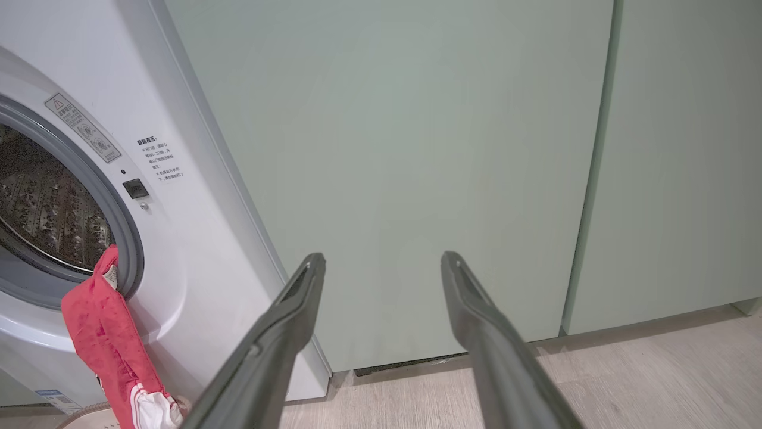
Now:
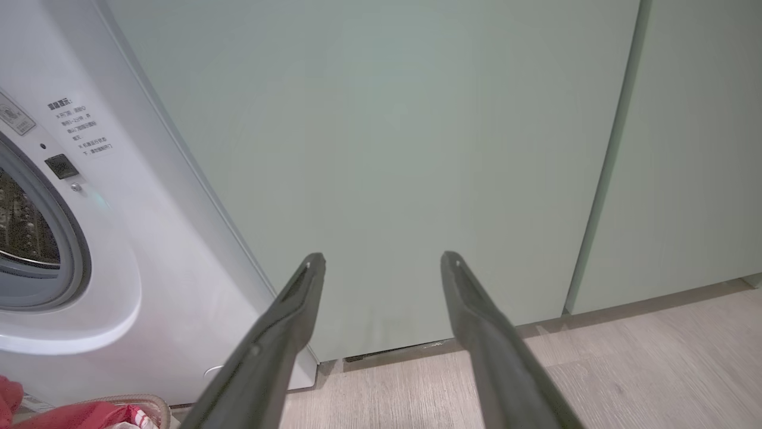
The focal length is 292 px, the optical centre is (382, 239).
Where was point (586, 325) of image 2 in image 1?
[584, 347]
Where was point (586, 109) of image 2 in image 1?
[566, 152]
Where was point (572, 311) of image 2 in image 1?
[569, 331]
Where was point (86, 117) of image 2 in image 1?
[166, 151]
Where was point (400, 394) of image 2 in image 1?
[407, 407]
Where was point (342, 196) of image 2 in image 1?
[362, 219]
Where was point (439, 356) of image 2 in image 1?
[444, 373]
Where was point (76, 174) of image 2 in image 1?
[146, 195]
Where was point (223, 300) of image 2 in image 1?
[254, 307]
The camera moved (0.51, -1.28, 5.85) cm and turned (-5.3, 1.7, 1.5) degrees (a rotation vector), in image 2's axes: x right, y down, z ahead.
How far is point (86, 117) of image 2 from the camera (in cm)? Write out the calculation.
Same point in image 1: (166, 151)
Lens distortion: too large to triangulate
Depth by eye ≈ 23.3 cm
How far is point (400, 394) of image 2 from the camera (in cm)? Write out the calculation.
Same point in image 1: (407, 407)
Lens distortion: small
Corrected for the turn = (407, 407) rotated by (5.3, -1.7, -1.5) degrees = (401, 372)
Disparity in y = 372 - 394 = -22 px
Pixels from centre = 372 - 239 = 133 px
Depth = (focal length · move down - pixels from centre · move ahead) / disparity = (292 · (-1.28) - 133 · 5.85) / (-22) = (-373.76 - 778.05) / (-22) = -1151.81 / (-22) = 52.4 cm
